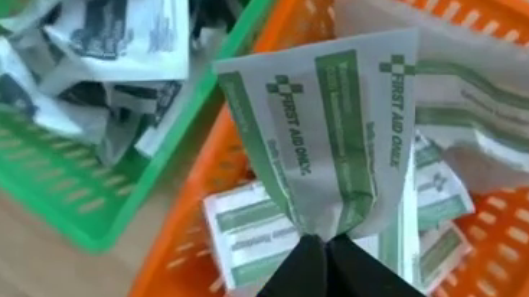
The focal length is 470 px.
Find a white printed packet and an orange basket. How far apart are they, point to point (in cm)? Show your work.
White printed packet: at (489, 81), depth ≈ 17.1 cm
Orange basket: at (522, 224), depth ≈ 15.7 cm
Difference across the image ≈ 5.1 cm
Depth difference = 17.1 - 15.7 = 1.4 cm
Straight-line distance = √(difference across the image² + depth difference²) = √(5.1² + 1.4²) = 5.3 cm
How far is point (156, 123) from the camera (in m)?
0.178
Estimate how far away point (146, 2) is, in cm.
17.0
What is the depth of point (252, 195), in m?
0.166
